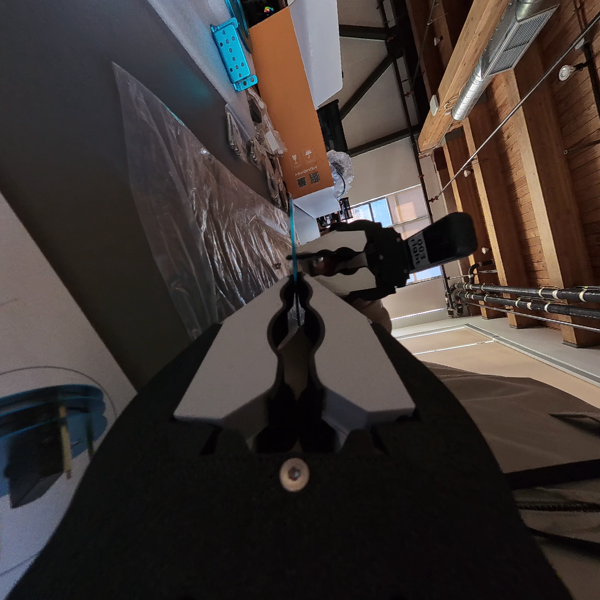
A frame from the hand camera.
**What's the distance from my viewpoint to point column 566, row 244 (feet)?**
I'd estimate 9.9 feet.

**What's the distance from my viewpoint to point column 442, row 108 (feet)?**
I'd estimate 13.8 feet.

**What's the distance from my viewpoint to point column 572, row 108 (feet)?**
I'd estimate 9.0 feet.

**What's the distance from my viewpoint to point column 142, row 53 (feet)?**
I'd estimate 0.5 feet.

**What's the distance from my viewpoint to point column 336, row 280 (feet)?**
I'd estimate 0.9 feet.

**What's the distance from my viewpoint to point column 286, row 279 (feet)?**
I'd estimate 0.4 feet.

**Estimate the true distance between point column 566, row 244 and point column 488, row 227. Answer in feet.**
I get 5.0 feet.

